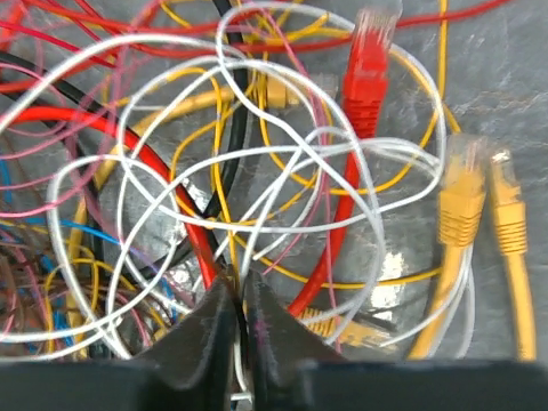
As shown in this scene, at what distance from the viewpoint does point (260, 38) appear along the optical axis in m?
0.196

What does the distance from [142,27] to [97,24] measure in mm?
22

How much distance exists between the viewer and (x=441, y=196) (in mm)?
173

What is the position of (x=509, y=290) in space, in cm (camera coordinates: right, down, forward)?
(10.0, 3.6, 19.4)

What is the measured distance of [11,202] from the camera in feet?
0.694

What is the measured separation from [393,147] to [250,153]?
0.193 feet

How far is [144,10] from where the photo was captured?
0.208 meters

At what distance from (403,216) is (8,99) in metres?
0.198

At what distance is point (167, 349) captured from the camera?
0.269 ft

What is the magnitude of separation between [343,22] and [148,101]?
94mm

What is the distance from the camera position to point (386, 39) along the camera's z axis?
15.4cm

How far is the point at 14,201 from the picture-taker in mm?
212

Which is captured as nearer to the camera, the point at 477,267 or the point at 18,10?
the point at 477,267

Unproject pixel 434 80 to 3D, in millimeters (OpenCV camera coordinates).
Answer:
(69, -54, 197)

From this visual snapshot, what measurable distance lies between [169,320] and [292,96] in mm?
115

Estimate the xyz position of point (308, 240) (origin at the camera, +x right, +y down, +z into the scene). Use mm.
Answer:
(15, 16, 202)

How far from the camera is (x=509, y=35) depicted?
0.193 meters

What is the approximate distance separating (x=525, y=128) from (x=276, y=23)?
0.115 m

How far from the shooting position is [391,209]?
0.199 metres

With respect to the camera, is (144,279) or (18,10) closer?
(144,279)
